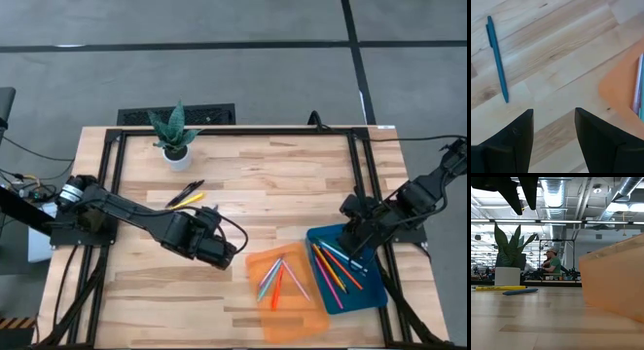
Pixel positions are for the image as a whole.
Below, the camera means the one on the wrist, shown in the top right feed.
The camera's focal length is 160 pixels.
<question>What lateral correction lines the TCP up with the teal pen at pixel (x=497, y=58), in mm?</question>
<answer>Left: 80 mm.</answer>
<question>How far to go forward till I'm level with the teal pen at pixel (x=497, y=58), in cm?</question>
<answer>About 16.2 cm.</answer>
